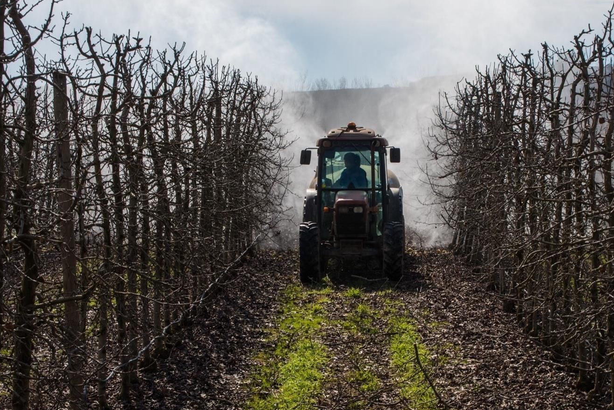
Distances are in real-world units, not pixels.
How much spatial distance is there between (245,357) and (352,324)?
247 cm

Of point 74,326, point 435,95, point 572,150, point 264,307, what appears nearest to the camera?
point 74,326

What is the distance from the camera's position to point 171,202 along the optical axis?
29.7 ft

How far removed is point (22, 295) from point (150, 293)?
4635 mm

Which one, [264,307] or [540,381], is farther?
[264,307]

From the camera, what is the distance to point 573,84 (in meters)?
8.79

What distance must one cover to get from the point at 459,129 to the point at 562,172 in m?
11.1

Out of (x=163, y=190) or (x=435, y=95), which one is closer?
(x=163, y=190)

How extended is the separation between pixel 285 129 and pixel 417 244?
68.3ft

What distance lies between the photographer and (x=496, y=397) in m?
9.55

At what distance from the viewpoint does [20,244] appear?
6337mm

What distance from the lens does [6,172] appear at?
19.6 feet

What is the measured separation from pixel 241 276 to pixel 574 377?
961cm

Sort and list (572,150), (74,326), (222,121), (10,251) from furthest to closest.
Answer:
(222,121)
(572,150)
(74,326)
(10,251)

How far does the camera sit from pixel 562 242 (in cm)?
690

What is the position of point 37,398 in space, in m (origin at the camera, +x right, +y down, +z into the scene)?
(-2.27, 1.64, 6.86)

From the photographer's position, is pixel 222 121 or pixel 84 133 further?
pixel 222 121

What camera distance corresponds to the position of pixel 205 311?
1483cm

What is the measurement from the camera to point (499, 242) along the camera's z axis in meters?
11.5

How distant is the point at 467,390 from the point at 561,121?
15.6 ft

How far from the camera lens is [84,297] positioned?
681 cm

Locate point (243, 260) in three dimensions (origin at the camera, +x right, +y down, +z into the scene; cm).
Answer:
(-164, 142, 2074)

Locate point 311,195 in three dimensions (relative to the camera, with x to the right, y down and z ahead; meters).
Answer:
(0.10, -0.21, 18.29)
